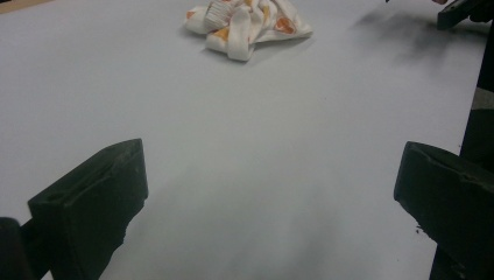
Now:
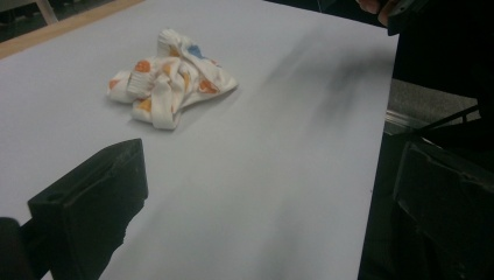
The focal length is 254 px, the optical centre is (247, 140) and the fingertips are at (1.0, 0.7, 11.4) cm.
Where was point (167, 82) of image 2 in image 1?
[248, 10]
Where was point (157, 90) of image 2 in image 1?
[237, 18]
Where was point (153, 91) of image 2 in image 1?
[231, 20]
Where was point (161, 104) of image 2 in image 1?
[239, 33]
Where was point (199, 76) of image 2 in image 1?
[278, 13]
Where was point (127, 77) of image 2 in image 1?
[205, 7]
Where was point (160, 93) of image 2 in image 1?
[239, 22]
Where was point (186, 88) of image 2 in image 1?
[265, 21]
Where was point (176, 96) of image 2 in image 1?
[254, 27]
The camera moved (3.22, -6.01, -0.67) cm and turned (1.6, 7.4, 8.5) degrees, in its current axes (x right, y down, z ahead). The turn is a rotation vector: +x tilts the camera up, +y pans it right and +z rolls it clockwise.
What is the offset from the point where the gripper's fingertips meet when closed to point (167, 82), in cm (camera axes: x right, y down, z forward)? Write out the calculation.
In image 1: (248, 10)
Lens distortion: small
Corrected for the turn = (248, 10) rotated by (-1.6, -7.4, -8.5) degrees = (197, 21)
Shift in y = 21 − 82 = -61 px
Pixels from centre = 21 − 140 = -119 px
Depth = (focal length × move down − pixels from centre × move ahead) ÷ shift = (254 × (-6.01) − (-119) × (-0.67)) ÷ (-61) = (-1526.54 − 79.73) ÷ (-61) = -1606.27 ÷ (-61) = 26.3 cm
Right of the camera = (x − centre x) × depth ÷ focal length = (167 − 247) × 26.3 ÷ 254 = -8.3 cm
Down from the camera = (y − centre y) × depth ÷ focal length = (82 − 140) × 26.3 ÷ 254 = -6.0 cm
From the fingertips = (right, down, depth) − fingertips = (-8.3, -6.0, 26.3) − (1.0, 0.7, 11.4) = (-9.3, -6.7, 14.9) cm
Is that point where the fingertips would close? no
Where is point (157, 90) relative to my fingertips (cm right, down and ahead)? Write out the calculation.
In image 1: (237, 18)
Lens distortion: small
Corrected for the turn = (237, 18) rotated by (-1.6, -7.4, -8.5) degrees = (187, 30)
Shift in y = 30 − 90 = -60 px
Pixels from centre = 30 − 140 = -110 px
Depth = (focal length × move down − pixels from centre × move ahead) ÷ shift = (254 × (-6.01) − (-110) × (-0.67)) ÷ (-60) = (-1526.54 − 73.7) ÷ (-60) = -1600.24 ÷ (-60) = 26.7 cm
Right of the camera = (x − centre x) × depth ÷ focal length = (157 − 247) × 26.7 ÷ 254 = -9.5 cm
Down from the camera = (y − centre y) × depth ÷ focal length = (90 − 140) × 26.7 ÷ 254 = -5.3 cm
From the fingertips = (right, down, depth) − fingertips = (-9.5, -5.3, 26.7) − (1.0, 0.7, 11.4) = (-10.5, -6.0, 15.3) cm
Is that point where the fingertips would close? no
